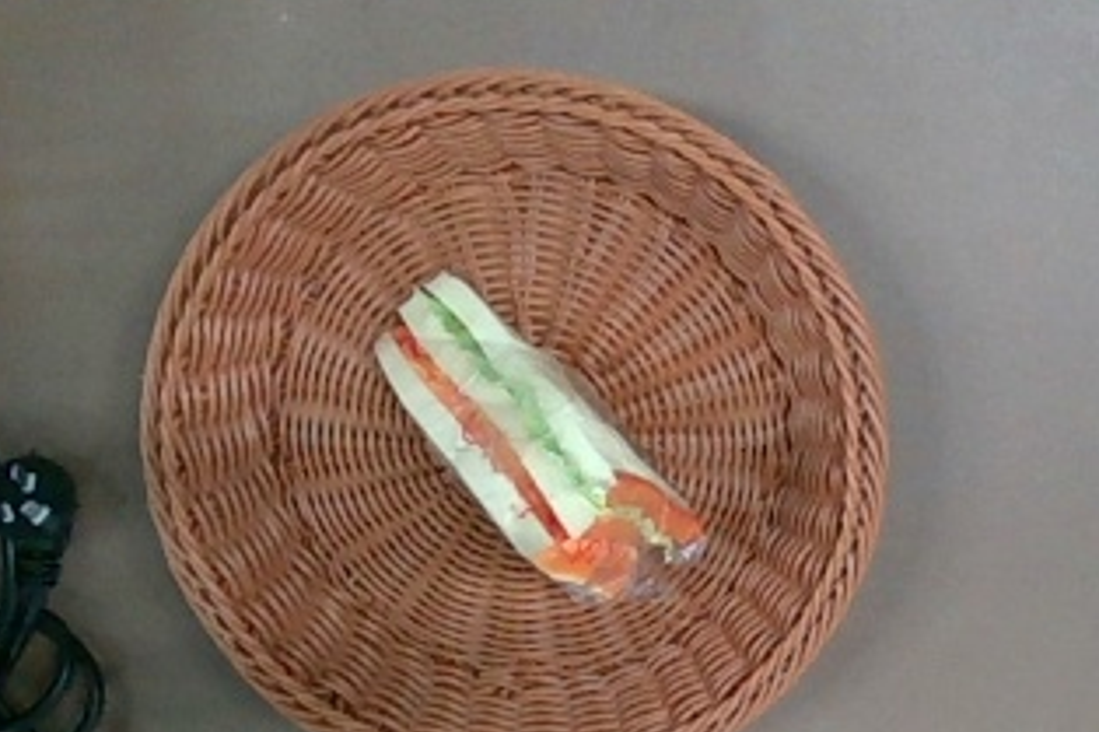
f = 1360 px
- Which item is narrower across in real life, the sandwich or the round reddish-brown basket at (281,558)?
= sandwich
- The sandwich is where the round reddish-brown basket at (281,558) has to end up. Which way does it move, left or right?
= right
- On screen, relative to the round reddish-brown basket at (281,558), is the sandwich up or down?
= up
